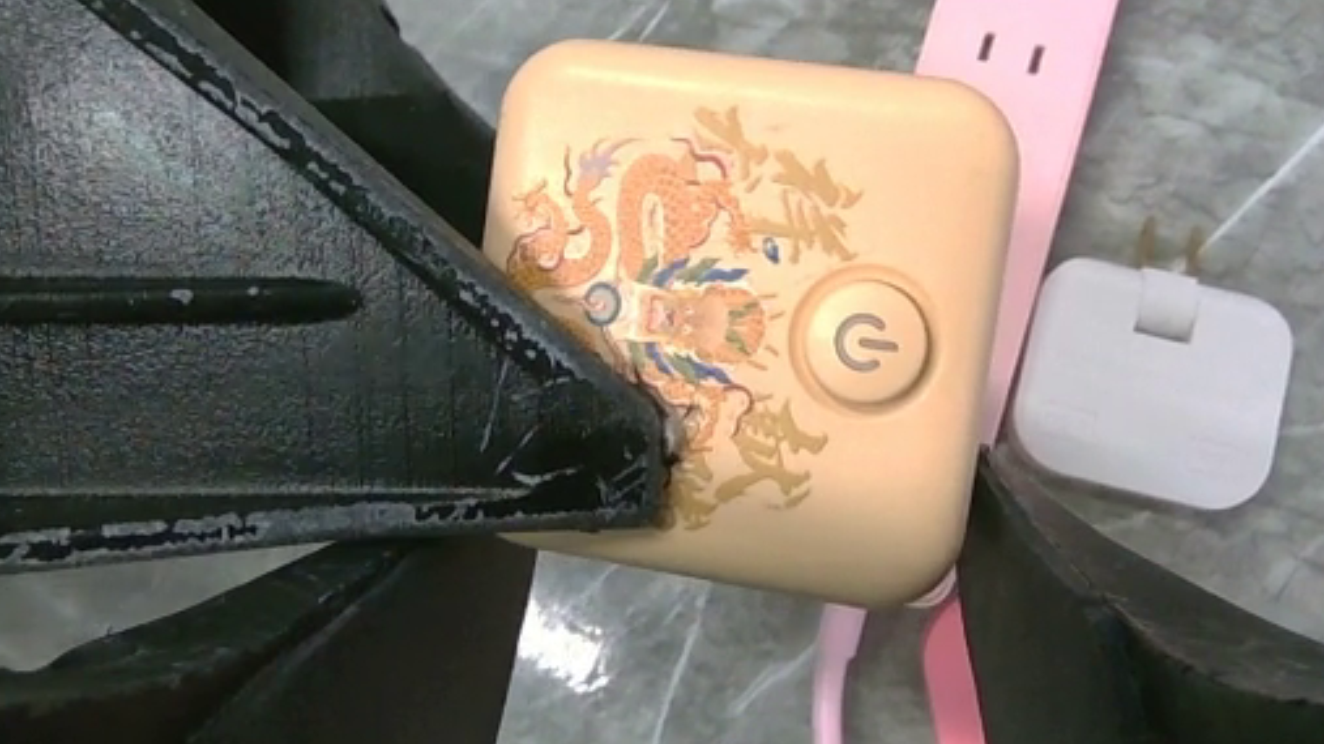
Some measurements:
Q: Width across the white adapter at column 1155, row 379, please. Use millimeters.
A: Roughly 65 mm.
